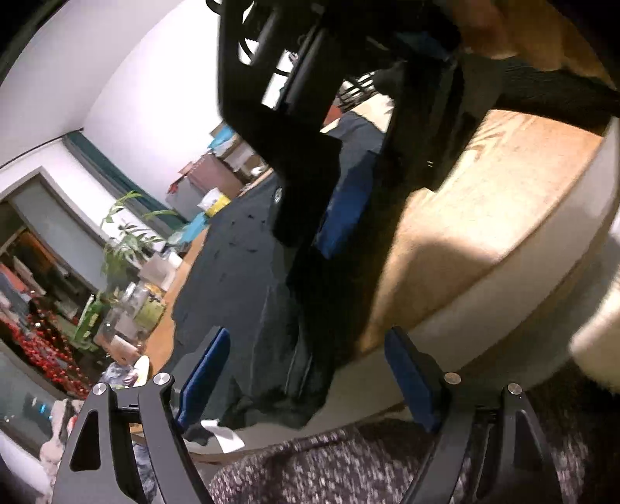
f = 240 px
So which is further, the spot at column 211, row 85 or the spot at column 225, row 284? The spot at column 211, row 85.
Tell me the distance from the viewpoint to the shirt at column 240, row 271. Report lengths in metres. 0.389 m.
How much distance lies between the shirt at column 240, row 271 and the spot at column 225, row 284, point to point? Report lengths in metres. 0.039 m.
